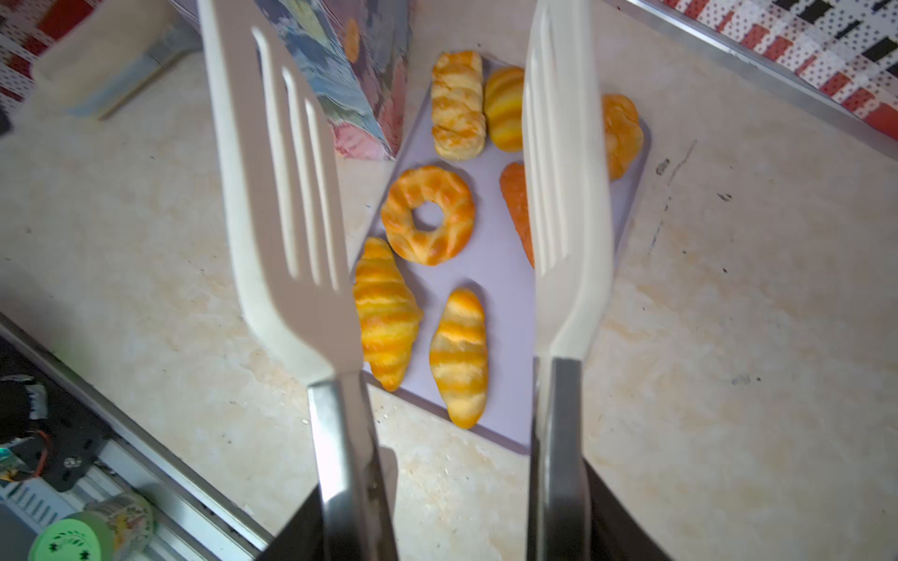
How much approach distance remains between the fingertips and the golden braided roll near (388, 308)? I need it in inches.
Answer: 7.9in
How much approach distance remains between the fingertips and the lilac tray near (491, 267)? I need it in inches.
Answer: 10.2in
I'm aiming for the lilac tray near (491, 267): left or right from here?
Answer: right
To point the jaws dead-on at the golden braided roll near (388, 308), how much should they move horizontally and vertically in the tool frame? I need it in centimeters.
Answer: left by 6.2cm / down by 8.1cm
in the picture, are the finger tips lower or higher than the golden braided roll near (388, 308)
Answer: lower
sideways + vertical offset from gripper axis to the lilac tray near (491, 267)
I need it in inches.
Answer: right by 1.8in / down by 2.7in
